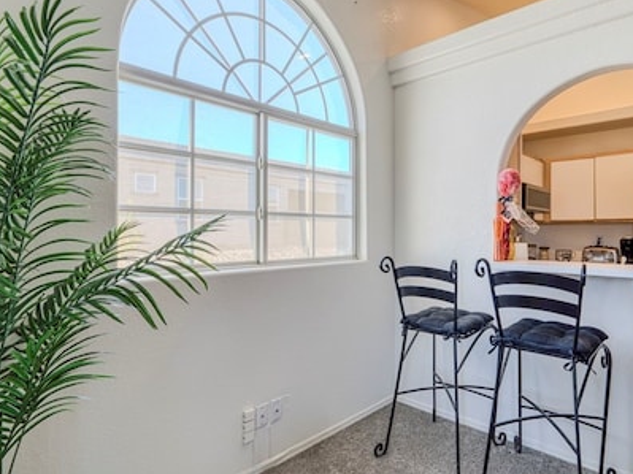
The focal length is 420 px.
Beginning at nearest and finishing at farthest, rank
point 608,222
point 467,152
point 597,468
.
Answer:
point 597,468 → point 467,152 → point 608,222

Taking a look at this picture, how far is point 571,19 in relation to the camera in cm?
212

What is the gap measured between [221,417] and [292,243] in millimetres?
1025

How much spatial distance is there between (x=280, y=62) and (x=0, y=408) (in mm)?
2134

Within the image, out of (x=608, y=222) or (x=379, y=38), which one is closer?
(x=379, y=38)

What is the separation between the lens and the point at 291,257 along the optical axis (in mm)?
2643

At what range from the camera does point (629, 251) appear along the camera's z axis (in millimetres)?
4047

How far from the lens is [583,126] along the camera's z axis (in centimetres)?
430

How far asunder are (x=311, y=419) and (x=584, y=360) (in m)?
1.59

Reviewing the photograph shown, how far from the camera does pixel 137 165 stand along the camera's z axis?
205cm

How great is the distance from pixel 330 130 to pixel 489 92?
105 cm

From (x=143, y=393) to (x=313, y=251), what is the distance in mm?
1234

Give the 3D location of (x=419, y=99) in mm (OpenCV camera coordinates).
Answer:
(762, -1001, 2973)

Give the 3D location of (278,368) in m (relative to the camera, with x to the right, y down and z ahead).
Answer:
(-0.19, 0.74, 2.45)

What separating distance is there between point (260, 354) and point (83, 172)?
48.2 inches

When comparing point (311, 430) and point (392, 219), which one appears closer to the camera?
point (311, 430)

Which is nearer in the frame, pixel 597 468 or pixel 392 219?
pixel 597 468

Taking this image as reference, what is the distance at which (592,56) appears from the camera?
2.08 metres

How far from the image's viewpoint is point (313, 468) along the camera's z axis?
2344mm

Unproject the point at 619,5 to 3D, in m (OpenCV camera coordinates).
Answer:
(1.54, -1.18, 1.95)

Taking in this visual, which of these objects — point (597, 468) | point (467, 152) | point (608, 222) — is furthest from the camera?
point (608, 222)

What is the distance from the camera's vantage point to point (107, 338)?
6.07 feet

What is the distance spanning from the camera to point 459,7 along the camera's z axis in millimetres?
3579
